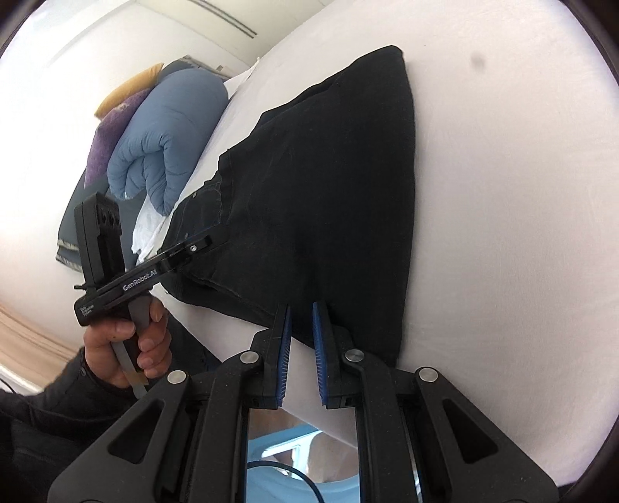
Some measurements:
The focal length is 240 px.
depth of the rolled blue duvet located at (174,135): 0.797 m
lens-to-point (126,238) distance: 1.451 m
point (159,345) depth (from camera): 0.195 m
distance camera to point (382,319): 0.107 m
